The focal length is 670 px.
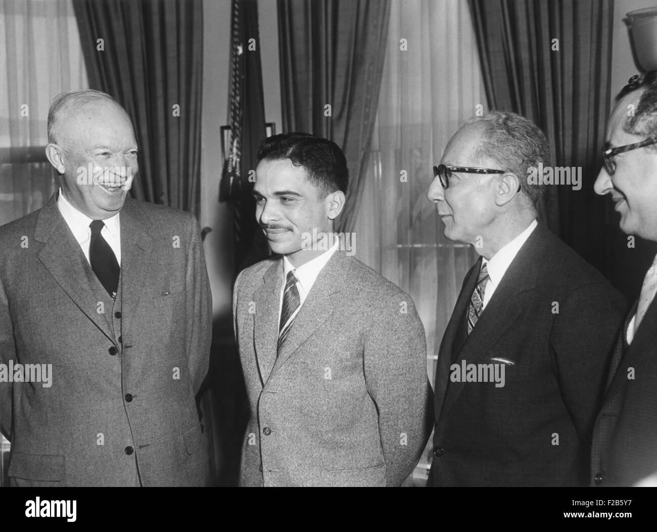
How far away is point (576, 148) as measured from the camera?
141 inches

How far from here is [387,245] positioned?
425 centimetres

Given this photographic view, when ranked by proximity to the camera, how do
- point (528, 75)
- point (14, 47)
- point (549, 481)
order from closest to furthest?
1. point (549, 481)
2. point (528, 75)
3. point (14, 47)

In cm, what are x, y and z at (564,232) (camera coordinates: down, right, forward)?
(-18, 127, 362)

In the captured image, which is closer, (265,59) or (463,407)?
(463,407)

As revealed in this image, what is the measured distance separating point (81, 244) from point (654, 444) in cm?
184

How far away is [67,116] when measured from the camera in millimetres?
2301

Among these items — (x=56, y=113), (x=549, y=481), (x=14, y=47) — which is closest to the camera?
(x=549, y=481)

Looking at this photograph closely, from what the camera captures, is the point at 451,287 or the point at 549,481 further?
the point at 451,287

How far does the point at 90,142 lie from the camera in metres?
2.29

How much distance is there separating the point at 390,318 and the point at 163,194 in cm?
281

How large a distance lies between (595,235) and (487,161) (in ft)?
5.77

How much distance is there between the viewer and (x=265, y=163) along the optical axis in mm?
2188

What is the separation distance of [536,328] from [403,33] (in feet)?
8.92

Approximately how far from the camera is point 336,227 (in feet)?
13.7

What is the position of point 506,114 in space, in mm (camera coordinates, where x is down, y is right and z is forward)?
(-476, 558, 2109)

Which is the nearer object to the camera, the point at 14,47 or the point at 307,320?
the point at 307,320

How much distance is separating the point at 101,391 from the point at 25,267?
0.49m

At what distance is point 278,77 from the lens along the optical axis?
14.7ft

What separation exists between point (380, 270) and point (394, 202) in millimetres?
438

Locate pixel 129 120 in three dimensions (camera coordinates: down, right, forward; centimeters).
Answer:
(-51, -70, 236)

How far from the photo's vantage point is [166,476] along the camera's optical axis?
2277 millimetres

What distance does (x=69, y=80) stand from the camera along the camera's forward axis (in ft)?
14.6
